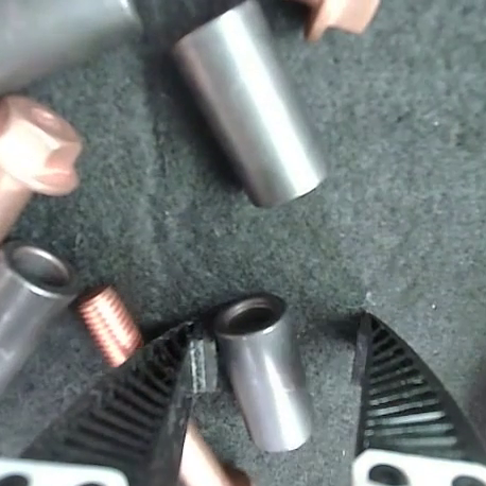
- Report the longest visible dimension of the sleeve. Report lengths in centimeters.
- 4.4 cm.
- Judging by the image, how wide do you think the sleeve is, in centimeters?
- 2.0 cm.
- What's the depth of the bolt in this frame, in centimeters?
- 11.8 cm.
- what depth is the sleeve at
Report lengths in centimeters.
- 12.5 cm.
